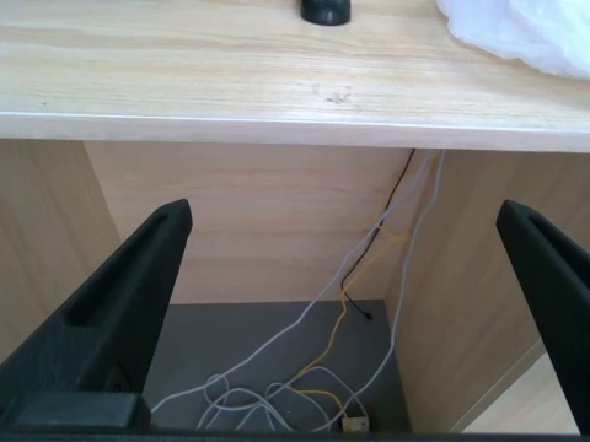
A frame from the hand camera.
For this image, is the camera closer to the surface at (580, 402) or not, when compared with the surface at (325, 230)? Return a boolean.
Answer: true
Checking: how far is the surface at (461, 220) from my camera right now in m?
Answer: 0.784 metres
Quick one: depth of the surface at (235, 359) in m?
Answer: 1.150 metres
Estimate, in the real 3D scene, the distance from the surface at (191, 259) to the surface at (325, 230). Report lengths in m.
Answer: 0.370 metres
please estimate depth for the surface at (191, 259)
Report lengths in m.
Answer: 1.117 metres
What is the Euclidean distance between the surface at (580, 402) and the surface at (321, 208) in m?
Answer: 0.916 metres
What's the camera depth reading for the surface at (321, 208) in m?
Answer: 1.003 metres
